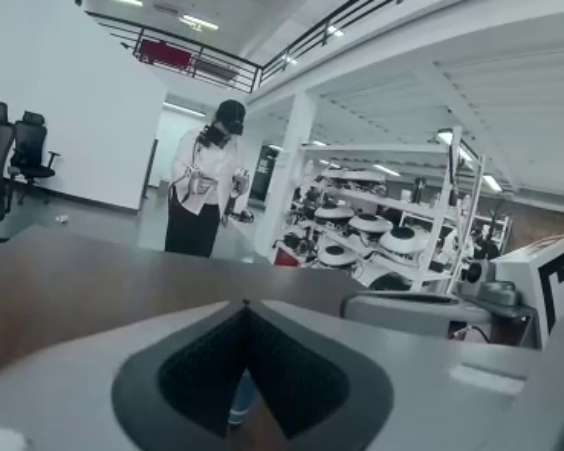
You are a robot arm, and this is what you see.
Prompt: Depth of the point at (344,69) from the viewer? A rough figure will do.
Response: About 7 ft from the camera.

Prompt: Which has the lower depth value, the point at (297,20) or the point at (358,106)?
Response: Going with the point at (358,106).

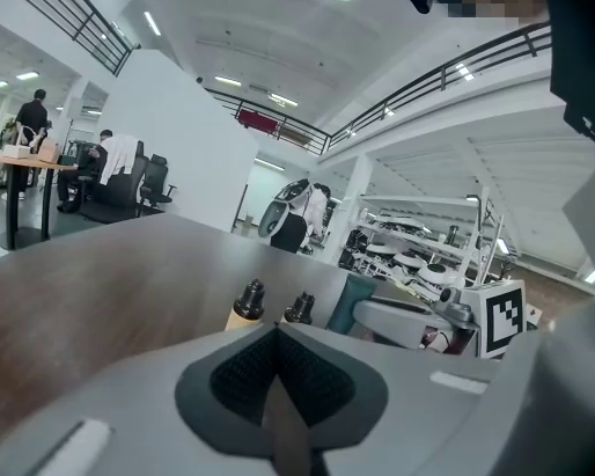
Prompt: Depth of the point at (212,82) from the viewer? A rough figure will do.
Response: About 18 ft from the camera.

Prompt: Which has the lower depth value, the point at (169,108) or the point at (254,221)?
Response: Going with the point at (169,108).

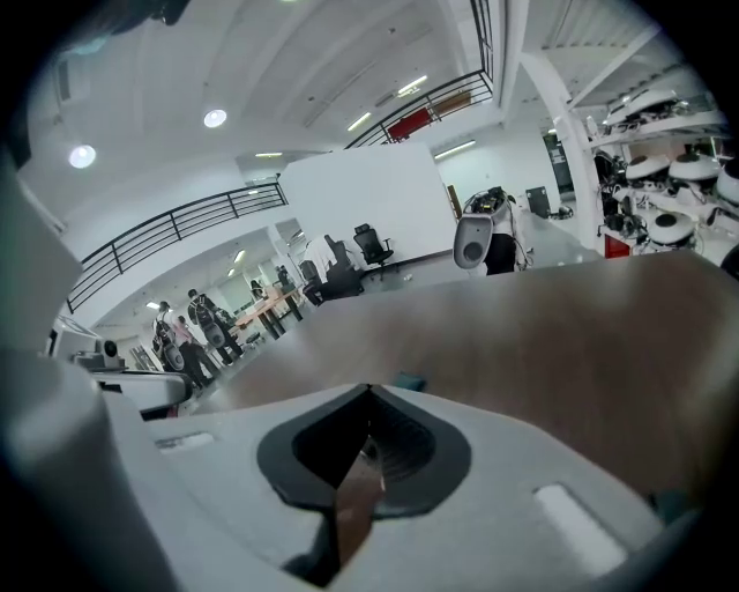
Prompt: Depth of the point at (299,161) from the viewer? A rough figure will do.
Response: About 11 ft from the camera.

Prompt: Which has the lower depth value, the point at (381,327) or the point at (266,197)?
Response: Going with the point at (381,327).

